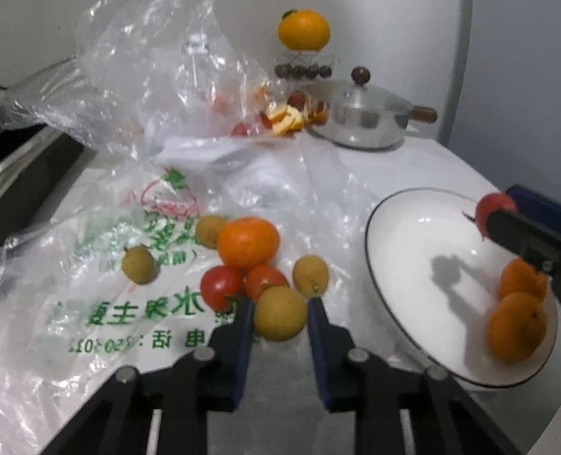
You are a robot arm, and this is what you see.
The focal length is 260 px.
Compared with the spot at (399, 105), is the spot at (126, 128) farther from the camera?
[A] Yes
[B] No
[B] No

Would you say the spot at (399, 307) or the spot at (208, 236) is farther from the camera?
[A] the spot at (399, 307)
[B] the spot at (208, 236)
[B] the spot at (208, 236)

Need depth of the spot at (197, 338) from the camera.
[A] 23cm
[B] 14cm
[B] 14cm

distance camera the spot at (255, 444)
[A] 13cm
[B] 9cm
[B] 9cm

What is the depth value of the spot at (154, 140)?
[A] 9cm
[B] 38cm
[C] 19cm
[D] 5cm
[C] 19cm

